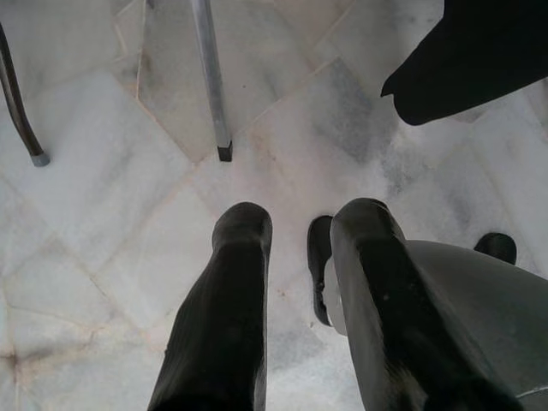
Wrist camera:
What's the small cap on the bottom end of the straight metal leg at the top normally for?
Protecting the floor from scratches
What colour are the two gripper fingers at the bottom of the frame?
The gripper fingers are black.
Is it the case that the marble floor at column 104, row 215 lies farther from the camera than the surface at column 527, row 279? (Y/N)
Y
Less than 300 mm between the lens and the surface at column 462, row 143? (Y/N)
N
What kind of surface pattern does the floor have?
Irregular marble slabs with cloudy grey veining
